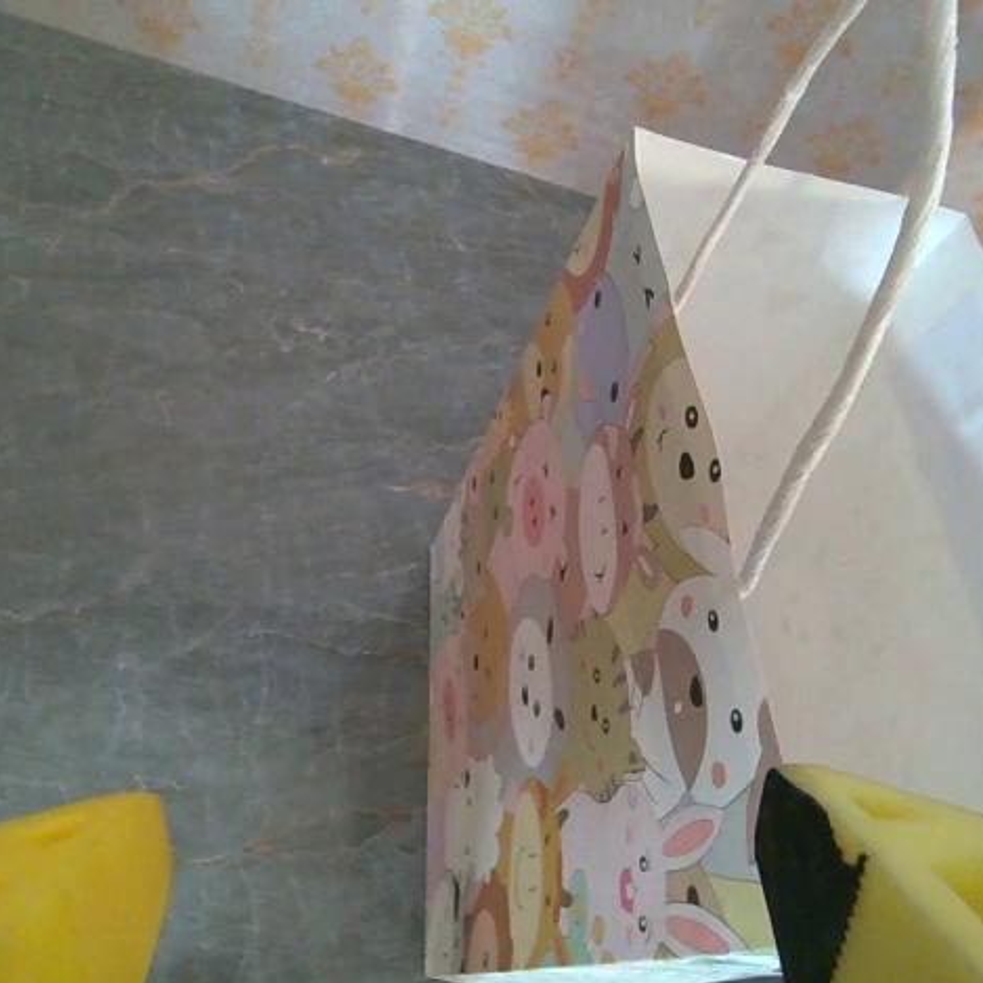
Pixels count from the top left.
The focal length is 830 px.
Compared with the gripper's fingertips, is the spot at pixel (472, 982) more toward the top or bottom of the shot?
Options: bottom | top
bottom

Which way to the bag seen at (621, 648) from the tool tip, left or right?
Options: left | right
right

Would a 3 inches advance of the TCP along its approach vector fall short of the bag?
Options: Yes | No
Yes

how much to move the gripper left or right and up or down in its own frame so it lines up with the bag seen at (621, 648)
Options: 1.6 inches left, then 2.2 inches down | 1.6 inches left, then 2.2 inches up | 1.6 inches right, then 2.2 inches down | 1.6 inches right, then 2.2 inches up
1.6 inches right, then 2.2 inches down

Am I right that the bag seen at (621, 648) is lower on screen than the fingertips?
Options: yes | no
no

